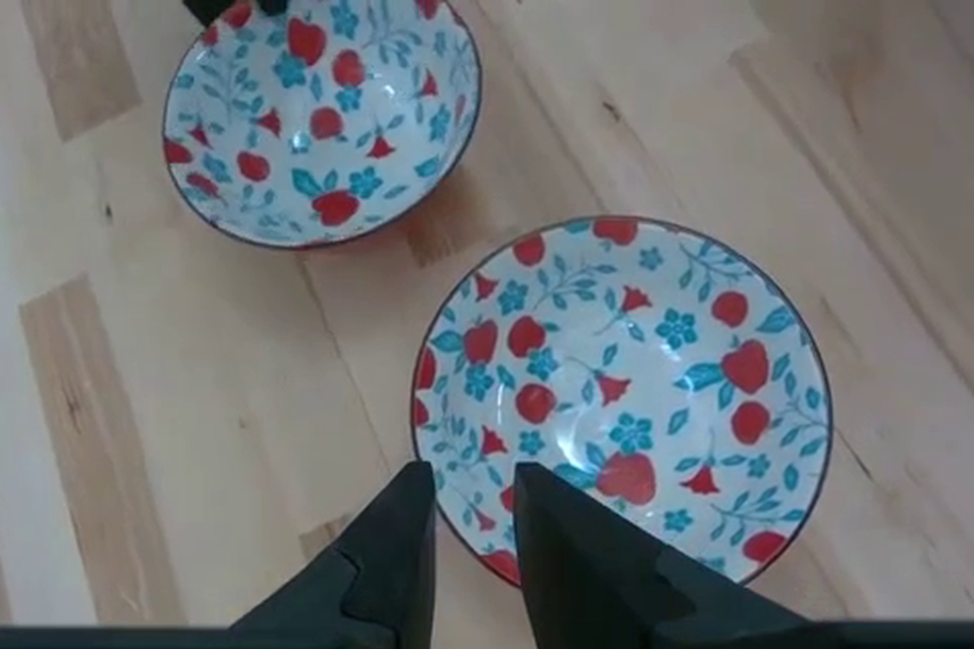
(1) Along the approach axis only, how far from the fingertips to the floral bowl at pixel (x=617, y=364)?
Solution: approximately 0.130 m
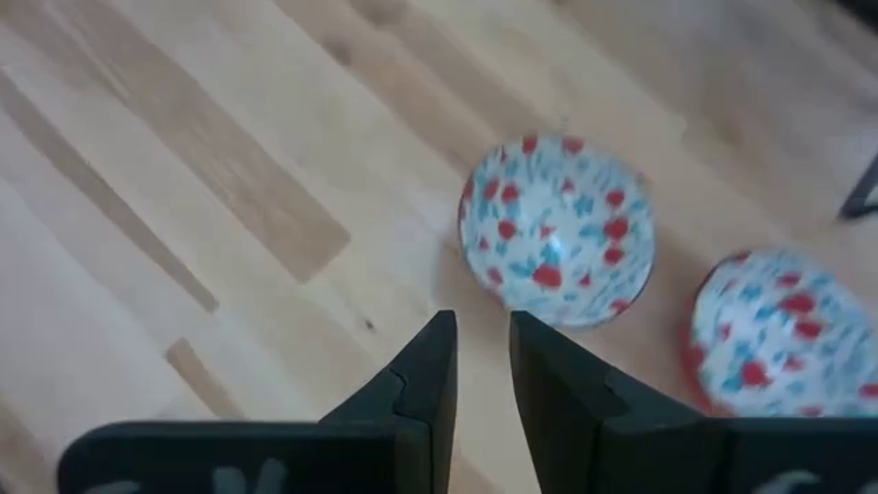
(2) Along the approach axis only, how far from the fingertips to the floral bowl at pixel (x=556, y=207)?
Solution: approximately 0.203 m
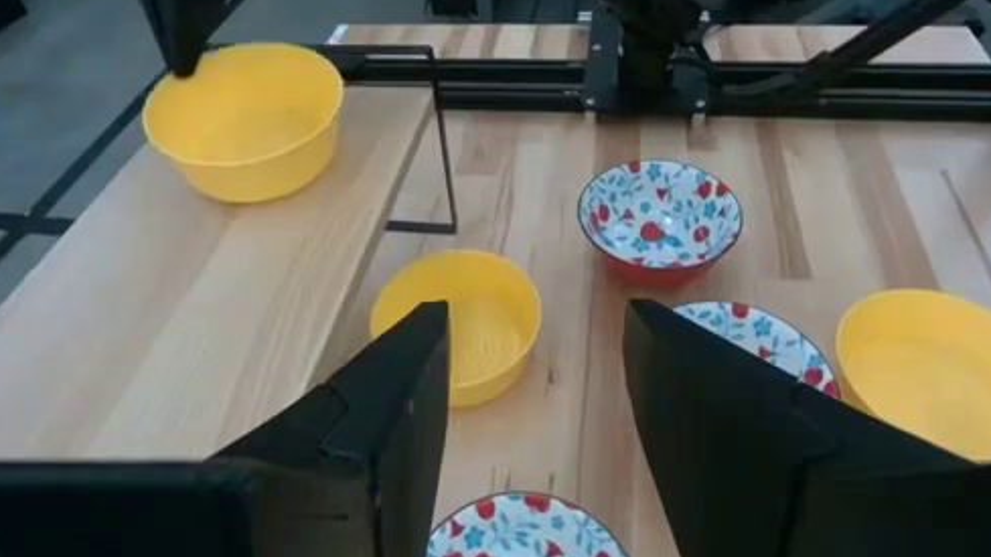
(3) Along the approach axis only, how far from the fingertips to the yellow bowl at pixel (x=242, y=120)?
Solution: approximately 0.330 m
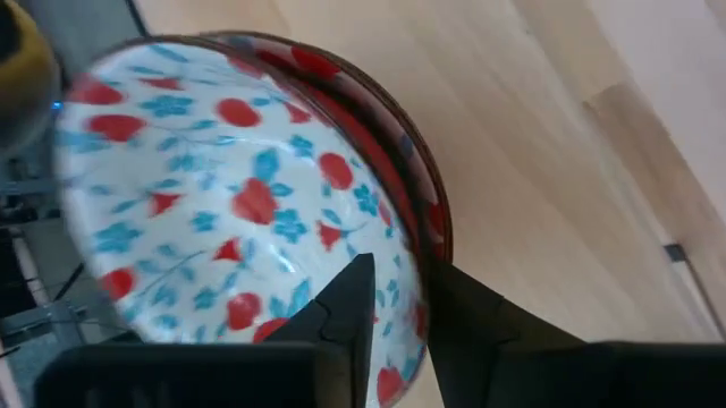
(4) Along the approach axis only, how far from the fingertips to the top floral bowl at pixel (x=228, y=203)?
Solution: approximately 0.038 m
